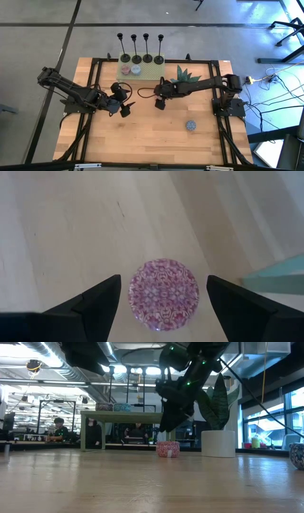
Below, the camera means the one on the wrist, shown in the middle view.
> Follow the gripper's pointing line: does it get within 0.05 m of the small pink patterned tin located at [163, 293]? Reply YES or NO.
YES
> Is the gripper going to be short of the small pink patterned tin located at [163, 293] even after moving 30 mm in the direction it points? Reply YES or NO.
NO
